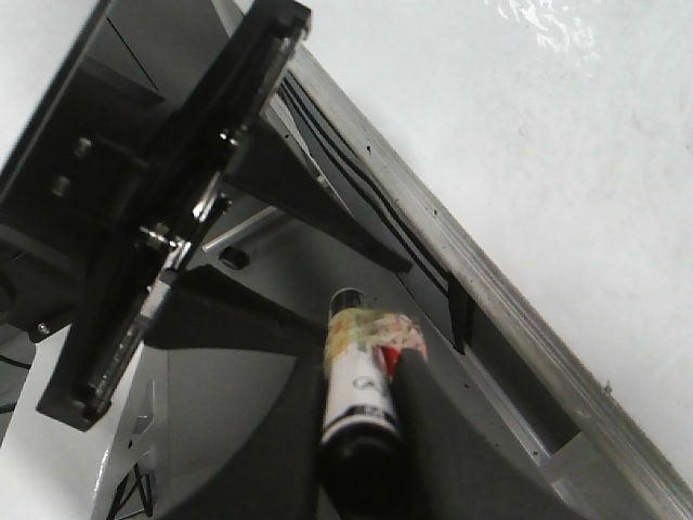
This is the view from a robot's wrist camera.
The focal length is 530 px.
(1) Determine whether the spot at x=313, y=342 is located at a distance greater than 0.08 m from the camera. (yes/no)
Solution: Yes.
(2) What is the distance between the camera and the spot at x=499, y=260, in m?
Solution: 0.256
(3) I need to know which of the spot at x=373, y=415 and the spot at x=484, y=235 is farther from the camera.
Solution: spot at x=484, y=235
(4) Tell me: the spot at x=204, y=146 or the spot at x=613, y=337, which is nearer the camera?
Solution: spot at x=204, y=146
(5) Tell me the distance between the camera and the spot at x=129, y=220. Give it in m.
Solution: 0.159
